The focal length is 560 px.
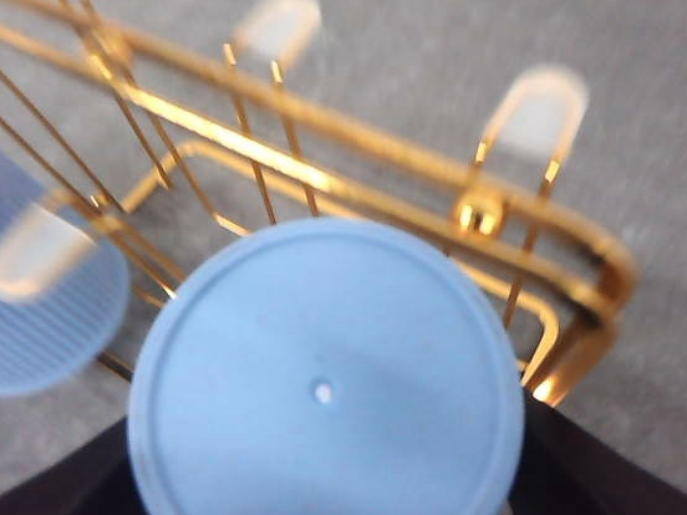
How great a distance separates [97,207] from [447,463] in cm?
29.0

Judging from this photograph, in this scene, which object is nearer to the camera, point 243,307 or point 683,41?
point 243,307

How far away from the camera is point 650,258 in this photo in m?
0.269

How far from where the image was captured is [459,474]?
3.02 inches

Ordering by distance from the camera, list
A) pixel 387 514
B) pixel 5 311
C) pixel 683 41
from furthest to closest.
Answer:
pixel 683 41 → pixel 5 311 → pixel 387 514

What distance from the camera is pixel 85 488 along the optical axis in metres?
0.075

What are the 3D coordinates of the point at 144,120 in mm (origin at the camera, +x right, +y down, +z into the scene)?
(-122, -85, 348)

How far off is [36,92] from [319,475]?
1.238 ft

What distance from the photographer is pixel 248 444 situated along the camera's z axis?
0.081 meters

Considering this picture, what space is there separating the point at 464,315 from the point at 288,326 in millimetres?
27

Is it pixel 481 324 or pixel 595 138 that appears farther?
pixel 595 138

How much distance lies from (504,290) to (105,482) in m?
0.220

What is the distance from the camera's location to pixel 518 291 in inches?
9.61

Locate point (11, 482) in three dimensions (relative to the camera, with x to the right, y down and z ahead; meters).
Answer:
(-0.150, 0.102, 0.253)

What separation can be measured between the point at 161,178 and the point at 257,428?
26.6cm

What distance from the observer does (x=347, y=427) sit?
81 millimetres

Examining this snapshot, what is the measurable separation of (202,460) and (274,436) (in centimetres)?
1.1

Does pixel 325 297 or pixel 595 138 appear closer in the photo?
pixel 325 297

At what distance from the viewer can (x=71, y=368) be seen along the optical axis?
0.228 m

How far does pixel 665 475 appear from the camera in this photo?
0.226 metres

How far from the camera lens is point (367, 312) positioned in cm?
8.6

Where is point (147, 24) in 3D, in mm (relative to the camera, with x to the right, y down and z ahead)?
(-135, -161, 390)

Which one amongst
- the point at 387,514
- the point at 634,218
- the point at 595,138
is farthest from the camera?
the point at 595,138
